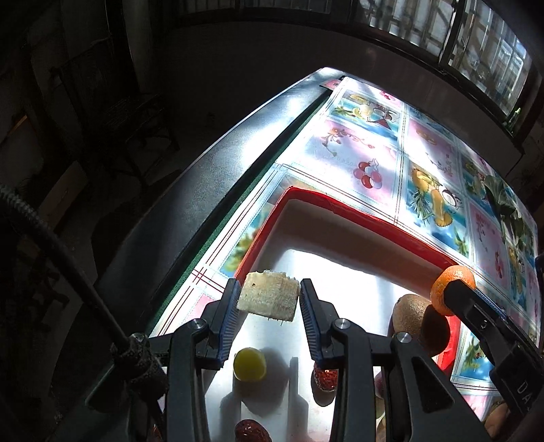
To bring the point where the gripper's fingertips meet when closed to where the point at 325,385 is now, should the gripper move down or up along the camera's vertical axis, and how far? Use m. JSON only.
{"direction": "down", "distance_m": 0.074}

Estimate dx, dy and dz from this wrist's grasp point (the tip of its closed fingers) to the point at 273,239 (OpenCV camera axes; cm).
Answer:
(0.4, -2.7, 4.7)

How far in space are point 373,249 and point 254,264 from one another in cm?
11.1

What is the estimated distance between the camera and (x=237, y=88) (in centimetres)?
118.0

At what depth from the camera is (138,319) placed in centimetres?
13.7

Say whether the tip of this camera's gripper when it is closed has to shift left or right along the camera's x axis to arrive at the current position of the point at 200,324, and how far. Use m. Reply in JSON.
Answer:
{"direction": "left", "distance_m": 0.029}

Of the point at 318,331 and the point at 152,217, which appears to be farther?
the point at 152,217

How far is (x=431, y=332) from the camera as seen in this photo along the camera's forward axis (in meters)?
0.10

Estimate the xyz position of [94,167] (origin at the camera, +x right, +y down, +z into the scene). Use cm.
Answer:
(-127.5, -45.2, 107.0)

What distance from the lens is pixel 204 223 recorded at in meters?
0.18

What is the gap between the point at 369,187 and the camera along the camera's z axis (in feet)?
0.74

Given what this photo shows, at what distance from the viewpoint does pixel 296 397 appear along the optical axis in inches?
4.71

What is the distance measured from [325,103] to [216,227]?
30.4 centimetres

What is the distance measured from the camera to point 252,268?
0.526 ft

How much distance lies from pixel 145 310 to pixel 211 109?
1640 mm

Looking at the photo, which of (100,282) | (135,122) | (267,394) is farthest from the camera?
(135,122)

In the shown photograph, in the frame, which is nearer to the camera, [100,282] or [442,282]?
[442,282]

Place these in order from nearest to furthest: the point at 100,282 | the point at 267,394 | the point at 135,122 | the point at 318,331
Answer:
the point at 318,331 < the point at 267,394 < the point at 100,282 < the point at 135,122

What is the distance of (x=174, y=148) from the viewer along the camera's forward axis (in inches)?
48.89

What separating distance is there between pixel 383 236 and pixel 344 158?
123 millimetres

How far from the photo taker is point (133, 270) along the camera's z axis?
157 mm

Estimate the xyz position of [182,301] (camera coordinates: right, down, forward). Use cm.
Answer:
(-7.2, 5.8, 15.4)

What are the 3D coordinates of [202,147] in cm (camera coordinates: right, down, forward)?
(-45.5, -55.8, 128.3)

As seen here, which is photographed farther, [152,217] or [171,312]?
[152,217]

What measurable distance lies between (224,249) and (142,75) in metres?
1.64

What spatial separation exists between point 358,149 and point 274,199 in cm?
15.4

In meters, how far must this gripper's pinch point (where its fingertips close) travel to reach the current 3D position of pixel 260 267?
0.04
